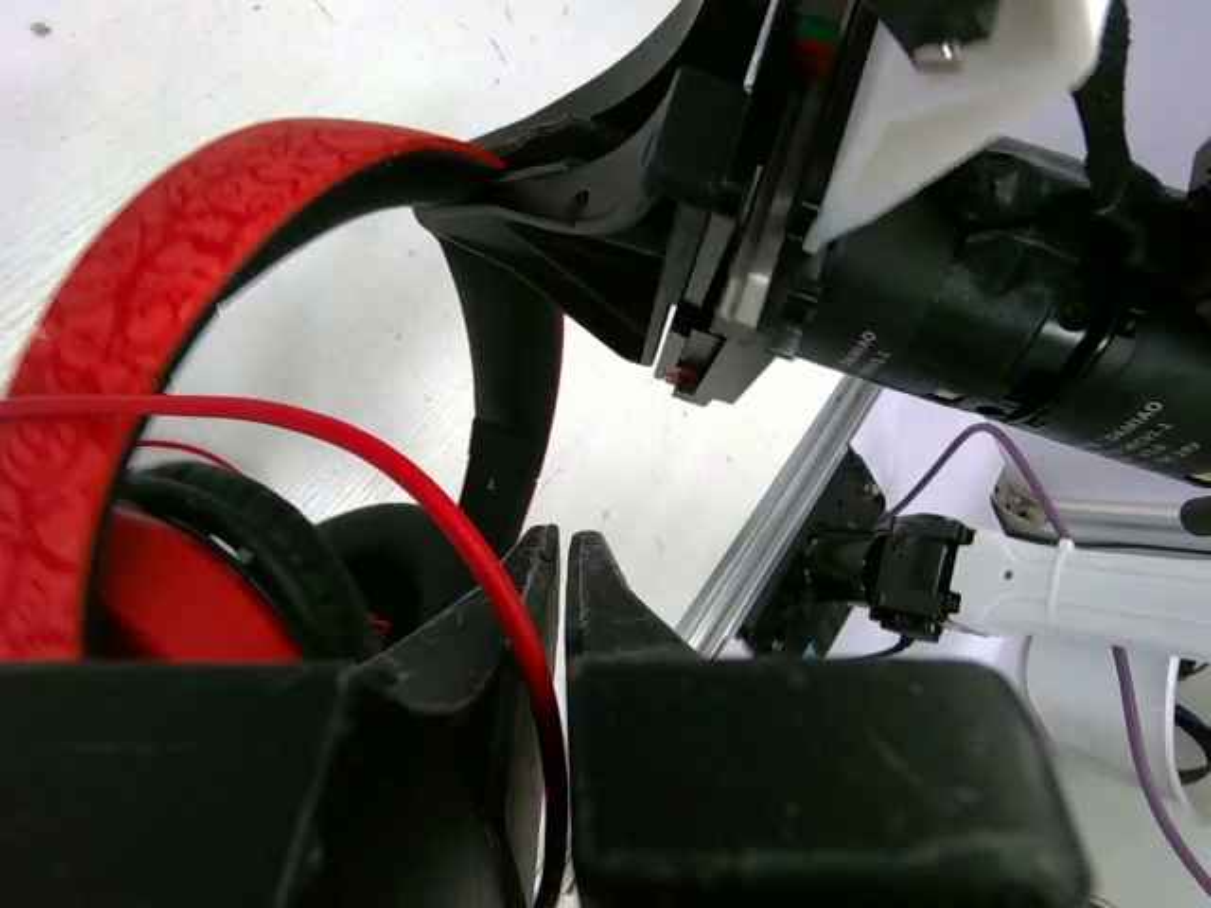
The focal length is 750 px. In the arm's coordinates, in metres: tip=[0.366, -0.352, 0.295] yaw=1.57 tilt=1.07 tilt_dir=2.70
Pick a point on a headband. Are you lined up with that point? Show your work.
Headband: pixel (171, 322)
Going straight down, the gripper lands at: (367, 522)
Gap right in the picture ~ -0.068 m
Gap up in the picture ~ 0.039 m
Picture right, in the arm's axes = (cos(yaw), sin(yaw)) = (cos(1.57), sin(1.57)) = (0.001, 1.000)
Picture up, in the arm's axes = (-sin(yaw), cos(yaw)) = (-1.000, 0.001)
Move = gap right * picture right + gap up * picture up = -0.068 * (0.001, 1.000) + 0.039 * (-1.000, 0.001) = (-0.039, -0.068) m
New position = tip + move = (0.366, -0.352) + (-0.039, -0.068) = (0.327, -0.420) m
Distance to move = sqrt((-0.039)**2 + (-0.068)**2) = 0.078 m
Lined up (within 0.02 m)? 0.078 >= 0.02, so no
